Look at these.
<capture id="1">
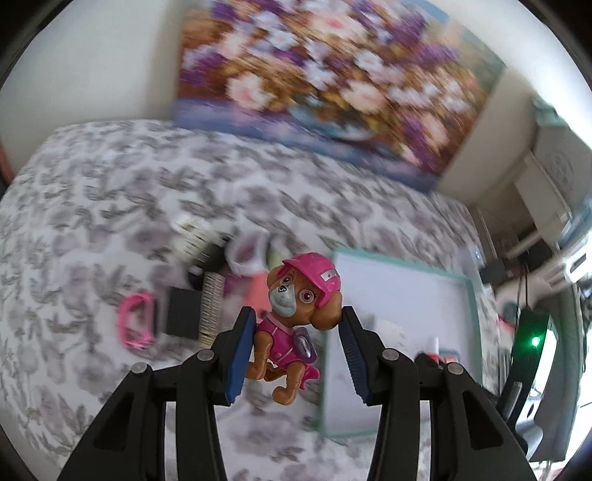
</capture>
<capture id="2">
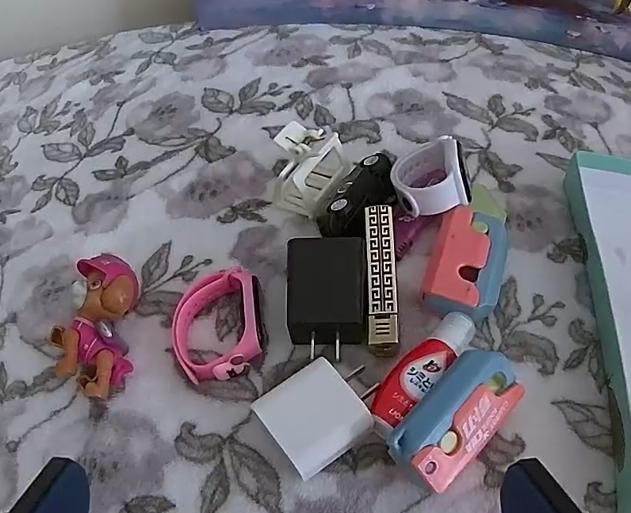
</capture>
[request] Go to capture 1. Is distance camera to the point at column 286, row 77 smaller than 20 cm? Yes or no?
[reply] no
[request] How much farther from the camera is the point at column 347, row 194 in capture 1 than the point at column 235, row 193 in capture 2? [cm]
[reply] 5.1 cm
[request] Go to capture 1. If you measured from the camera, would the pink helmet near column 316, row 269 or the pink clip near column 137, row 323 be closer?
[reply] the pink helmet
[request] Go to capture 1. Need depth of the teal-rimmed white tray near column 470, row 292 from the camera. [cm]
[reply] 32.9 cm
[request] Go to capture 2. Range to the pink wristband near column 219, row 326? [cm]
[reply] 26.9 cm
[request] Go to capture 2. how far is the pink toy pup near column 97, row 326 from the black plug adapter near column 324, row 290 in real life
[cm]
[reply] 12.5 cm
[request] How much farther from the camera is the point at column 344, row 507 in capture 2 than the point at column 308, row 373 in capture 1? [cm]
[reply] 9.0 cm
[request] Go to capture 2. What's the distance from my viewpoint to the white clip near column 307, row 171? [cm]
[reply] 29.8 cm
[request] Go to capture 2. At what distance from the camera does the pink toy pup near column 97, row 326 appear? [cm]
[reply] 24.4 cm
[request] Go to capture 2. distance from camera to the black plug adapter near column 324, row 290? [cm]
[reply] 24.7 cm
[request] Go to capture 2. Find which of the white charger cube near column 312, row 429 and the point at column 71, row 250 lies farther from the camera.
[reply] the point at column 71, row 250
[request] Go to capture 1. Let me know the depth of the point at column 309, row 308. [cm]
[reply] 10.6 cm
